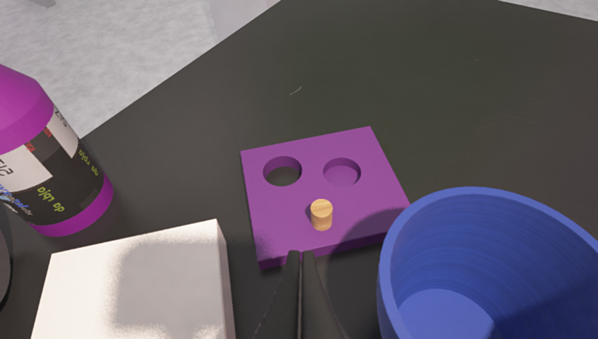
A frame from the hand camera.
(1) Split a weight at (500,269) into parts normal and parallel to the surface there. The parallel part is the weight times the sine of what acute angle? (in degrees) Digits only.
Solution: 79
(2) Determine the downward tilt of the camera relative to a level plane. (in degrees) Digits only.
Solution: 50
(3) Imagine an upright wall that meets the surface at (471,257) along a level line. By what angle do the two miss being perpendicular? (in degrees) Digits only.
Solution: 79
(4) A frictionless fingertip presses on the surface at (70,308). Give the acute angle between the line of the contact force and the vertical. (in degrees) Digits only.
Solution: 0
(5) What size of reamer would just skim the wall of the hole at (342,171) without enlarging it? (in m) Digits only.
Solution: 0.028
